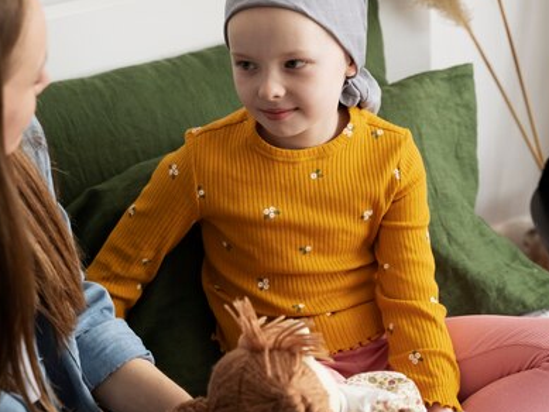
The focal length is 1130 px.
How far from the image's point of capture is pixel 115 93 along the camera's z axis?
5.73ft

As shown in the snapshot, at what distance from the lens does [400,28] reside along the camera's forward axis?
218 centimetres

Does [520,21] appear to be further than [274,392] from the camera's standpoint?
Yes

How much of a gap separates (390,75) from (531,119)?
0.45m

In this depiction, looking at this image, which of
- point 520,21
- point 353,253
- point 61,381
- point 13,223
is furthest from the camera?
point 520,21

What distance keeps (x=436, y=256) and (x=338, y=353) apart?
0.87 ft

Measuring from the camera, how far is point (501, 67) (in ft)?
8.36

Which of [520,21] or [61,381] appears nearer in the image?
[61,381]

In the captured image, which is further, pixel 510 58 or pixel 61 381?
pixel 510 58

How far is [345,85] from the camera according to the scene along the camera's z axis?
5.37 ft

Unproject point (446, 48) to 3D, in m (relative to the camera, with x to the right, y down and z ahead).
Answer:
(0.37, -0.33, 2.41)

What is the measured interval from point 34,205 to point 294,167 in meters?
0.43

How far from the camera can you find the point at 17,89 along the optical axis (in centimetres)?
104

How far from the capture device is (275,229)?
1579 millimetres

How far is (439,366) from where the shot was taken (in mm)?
1528

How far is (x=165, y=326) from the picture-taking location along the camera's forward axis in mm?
1622

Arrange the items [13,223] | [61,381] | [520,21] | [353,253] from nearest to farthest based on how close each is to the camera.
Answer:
[13,223] → [61,381] → [353,253] → [520,21]

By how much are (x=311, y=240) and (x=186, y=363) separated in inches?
9.8

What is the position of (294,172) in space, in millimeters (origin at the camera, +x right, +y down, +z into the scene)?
(28, -46, 1577)

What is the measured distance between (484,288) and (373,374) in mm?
431

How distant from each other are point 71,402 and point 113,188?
1.24 feet

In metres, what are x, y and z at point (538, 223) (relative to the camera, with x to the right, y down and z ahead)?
(0.49, 0.03, 2.11)

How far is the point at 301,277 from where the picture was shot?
5.23 feet
